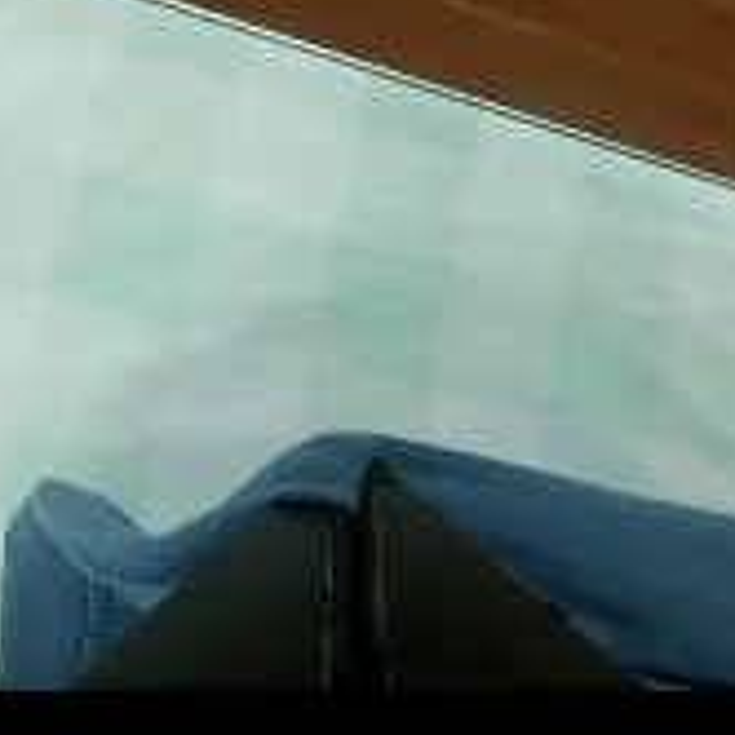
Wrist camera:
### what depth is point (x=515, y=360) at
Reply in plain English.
Point (x=515, y=360) sits 34 centimeters from the camera.

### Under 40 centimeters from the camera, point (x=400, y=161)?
Yes.

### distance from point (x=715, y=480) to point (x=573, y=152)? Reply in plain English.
Straight-line distance, point (x=715, y=480) to point (x=573, y=152): 12 centimeters.

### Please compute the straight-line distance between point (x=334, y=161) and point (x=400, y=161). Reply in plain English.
Point (x=334, y=161) and point (x=400, y=161) sit about 2 centimeters from each other.

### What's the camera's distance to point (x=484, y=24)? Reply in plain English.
Relative to the camera, point (x=484, y=24) sits at a depth of 36 centimeters.

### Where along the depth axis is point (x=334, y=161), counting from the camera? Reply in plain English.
In camera coordinates, point (x=334, y=161) has a depth of 34 centimeters.

